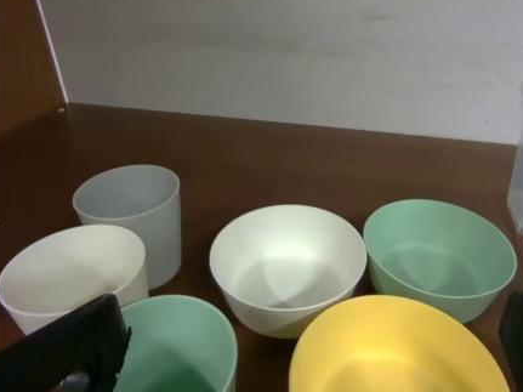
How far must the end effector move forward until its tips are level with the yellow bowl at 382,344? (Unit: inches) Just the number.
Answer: 5
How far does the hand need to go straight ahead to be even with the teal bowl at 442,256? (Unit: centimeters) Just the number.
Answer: 22
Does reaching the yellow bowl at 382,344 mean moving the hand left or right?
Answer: right
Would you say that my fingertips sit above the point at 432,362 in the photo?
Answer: yes
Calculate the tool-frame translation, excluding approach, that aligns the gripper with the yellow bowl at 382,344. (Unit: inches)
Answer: right by 2, down by 6
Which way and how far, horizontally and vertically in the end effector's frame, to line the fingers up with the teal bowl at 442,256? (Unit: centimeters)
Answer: right by 12, down by 16
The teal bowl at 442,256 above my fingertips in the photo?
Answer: yes
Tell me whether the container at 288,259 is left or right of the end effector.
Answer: left
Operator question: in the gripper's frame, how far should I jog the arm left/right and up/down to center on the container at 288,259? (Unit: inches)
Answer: left by 1, down by 6
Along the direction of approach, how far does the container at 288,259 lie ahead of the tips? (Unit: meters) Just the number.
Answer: 0.21
